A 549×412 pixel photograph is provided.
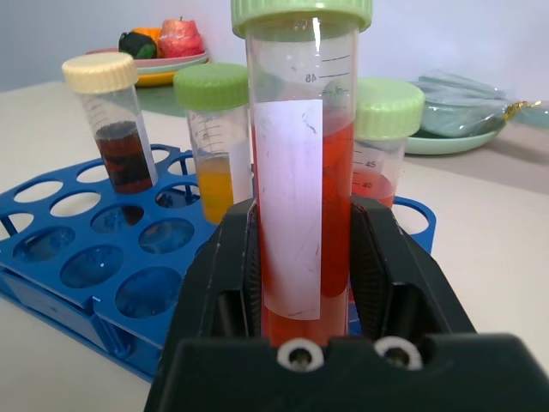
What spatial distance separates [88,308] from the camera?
0.452 feet

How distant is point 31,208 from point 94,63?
0.09m

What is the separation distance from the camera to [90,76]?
0.16 m

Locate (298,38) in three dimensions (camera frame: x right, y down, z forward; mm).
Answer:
(5, -34, 69)

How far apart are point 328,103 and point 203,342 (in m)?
0.05

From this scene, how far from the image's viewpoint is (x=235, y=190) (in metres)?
0.17

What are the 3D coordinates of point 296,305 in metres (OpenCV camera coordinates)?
(0.006, 0.026, 0.089)

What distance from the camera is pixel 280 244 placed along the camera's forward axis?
84mm

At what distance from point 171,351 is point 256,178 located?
4.4cm

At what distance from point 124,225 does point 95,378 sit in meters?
0.07

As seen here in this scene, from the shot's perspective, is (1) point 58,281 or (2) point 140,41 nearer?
(1) point 58,281

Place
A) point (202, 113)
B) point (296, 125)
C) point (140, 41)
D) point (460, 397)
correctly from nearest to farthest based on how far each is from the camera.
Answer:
point (460, 397) < point (296, 125) < point (202, 113) < point (140, 41)

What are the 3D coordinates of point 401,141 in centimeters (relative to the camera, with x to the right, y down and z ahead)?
(5.0, -2.5, 12.9)

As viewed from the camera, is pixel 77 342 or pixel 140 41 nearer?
pixel 77 342

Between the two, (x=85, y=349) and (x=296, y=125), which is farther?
(x=85, y=349)

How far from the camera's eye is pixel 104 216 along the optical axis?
18.7 cm

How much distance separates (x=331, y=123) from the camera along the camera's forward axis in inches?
2.98

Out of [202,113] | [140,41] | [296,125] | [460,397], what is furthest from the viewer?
[140,41]

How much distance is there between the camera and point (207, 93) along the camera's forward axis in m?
0.13

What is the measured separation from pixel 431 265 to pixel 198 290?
0.05 metres

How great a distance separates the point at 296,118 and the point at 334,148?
0.038ft

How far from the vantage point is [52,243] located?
170 millimetres

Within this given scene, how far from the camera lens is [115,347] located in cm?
14.8
